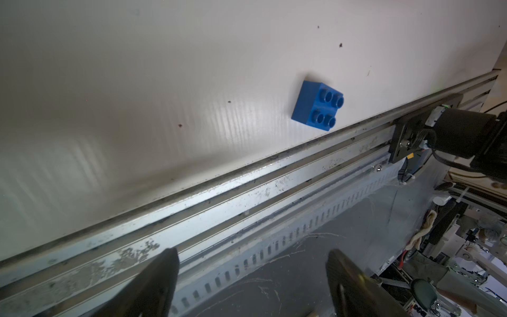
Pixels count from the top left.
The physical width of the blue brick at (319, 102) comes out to 1.4 in.
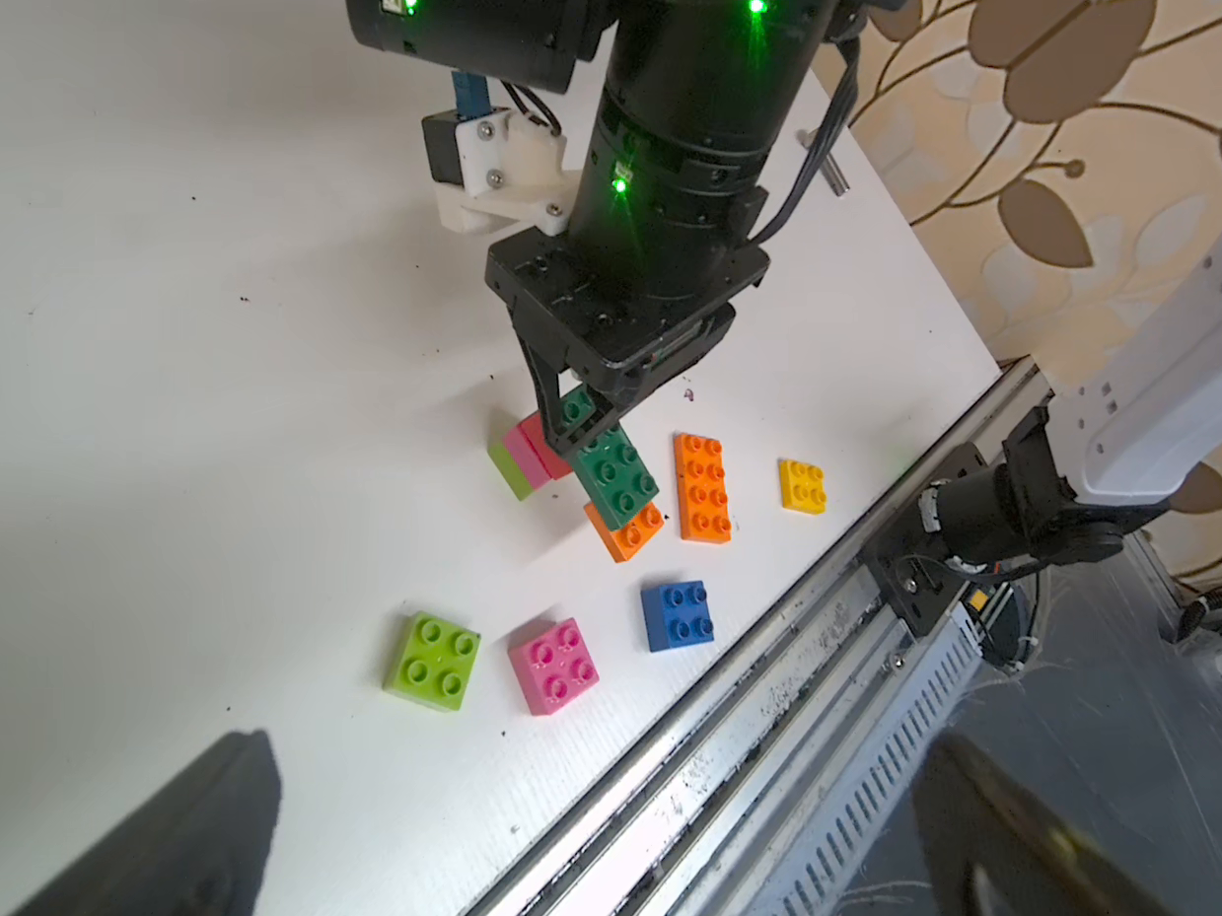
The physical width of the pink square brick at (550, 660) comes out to 1.4 in.
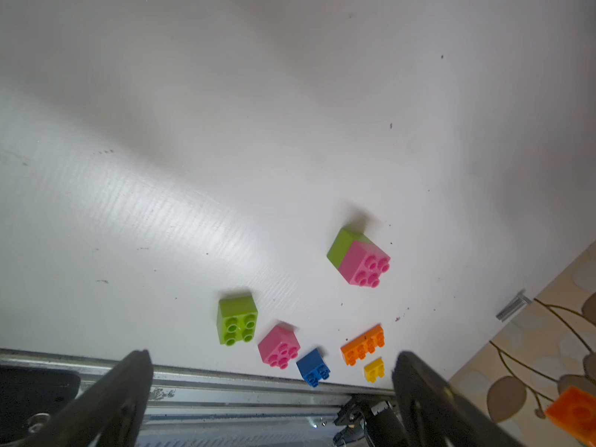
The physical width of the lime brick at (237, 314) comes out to 1.3 in.
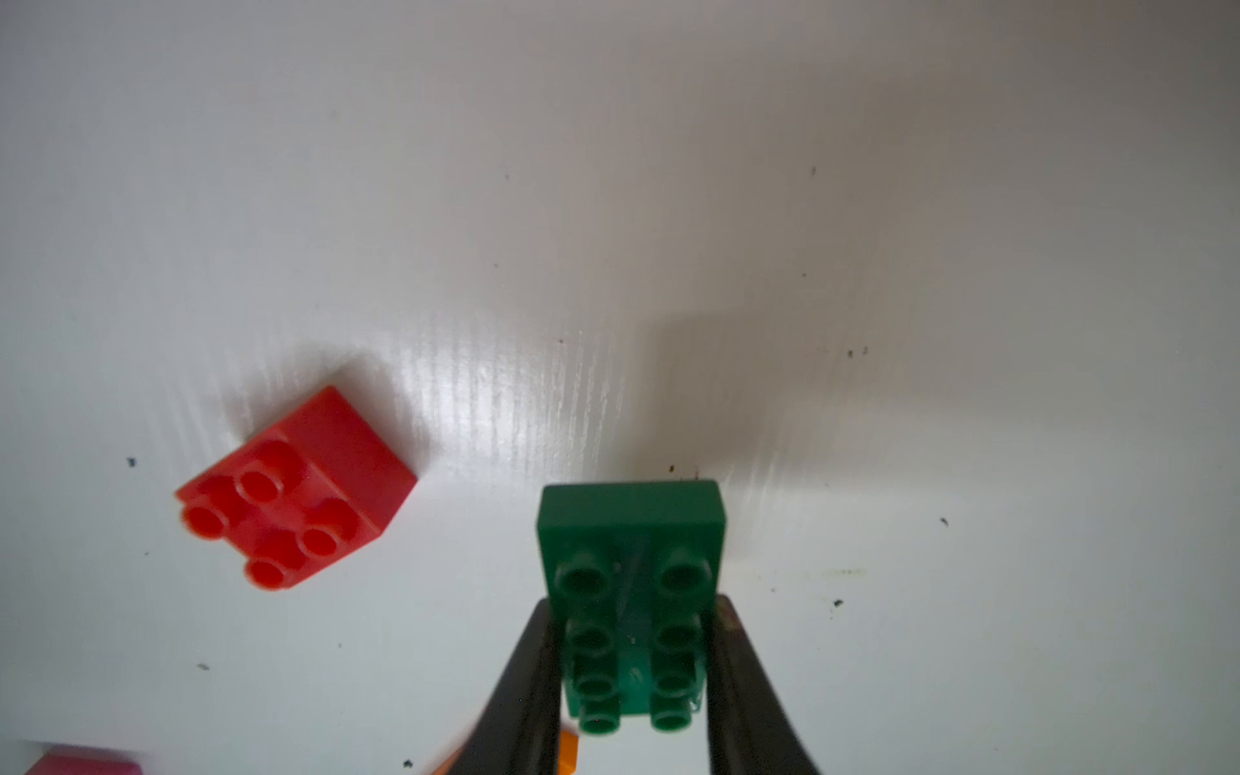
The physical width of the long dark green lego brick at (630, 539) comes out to 1.2 in.
